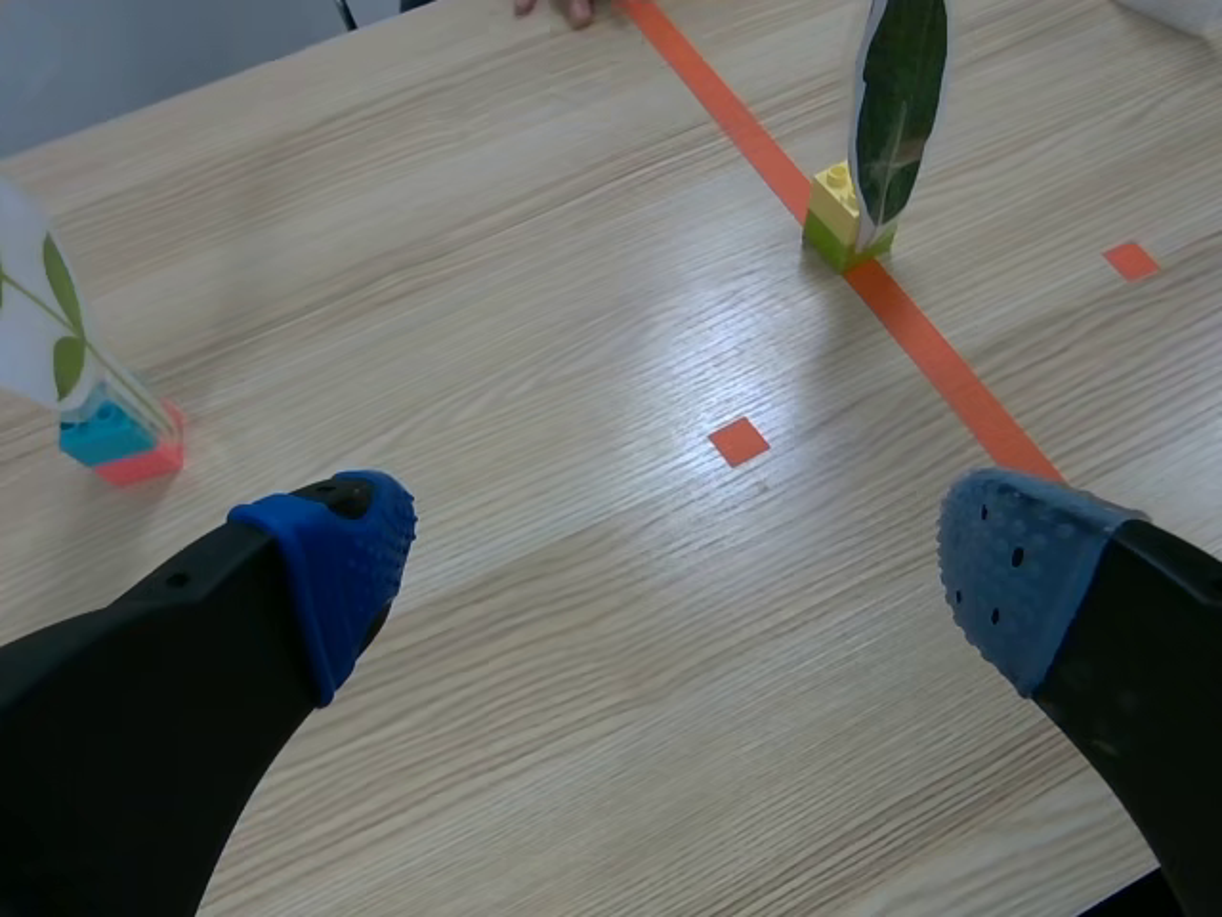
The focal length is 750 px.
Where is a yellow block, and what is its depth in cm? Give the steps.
Pixel: (833, 201)
Opposite edges: (824, 171), (842, 243)
Span in the image = sqrt((842 - 824)**2 + (243 - 171)**2) = 74 px
True span ~ 3.4 cm
Distance from the camera = focal length * true span / span in the image = 750 * 3.4 / 74 = 34.5 cm
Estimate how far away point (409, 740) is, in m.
0.293
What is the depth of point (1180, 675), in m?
0.075
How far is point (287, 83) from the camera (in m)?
0.469
